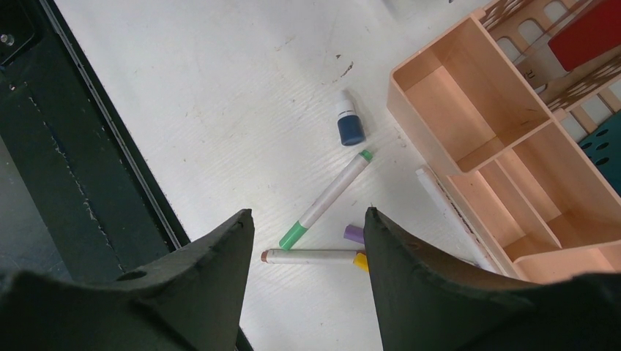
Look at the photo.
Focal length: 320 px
Question for the scene: gripper goes 2 inches ahead in its facing direction — is the teal cap at pixel (296, 232) still beyond it? Write 1 for yes and 0 for no.
1
how far forward must the claw go to be level with the marker at pixel (359, 164)
(in inches)
4.5
Would lining up on the teal cap at pixel (296, 232) mean heading right? Write 1 for yes and 0 for no.
0
By how much, and which way, is the marker at pixel (359, 164) off to the side of the gripper (inches)? Use signs: + is right.
1.8
